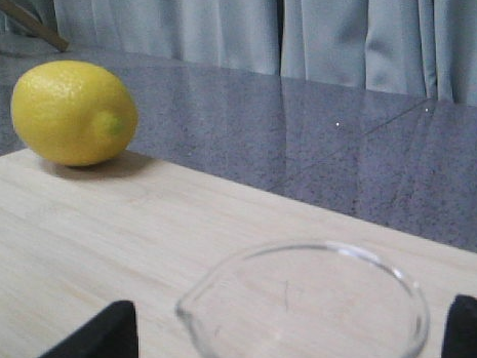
Question for the scene: gripper goes 5 inches ahead in its facing direction — is the lemon still beyond it?
yep

Gripper needs to face the lemon. What's the shift across and up/down? Roughly is fine. Say it as you would aloud.
left: five inches; up: one inch

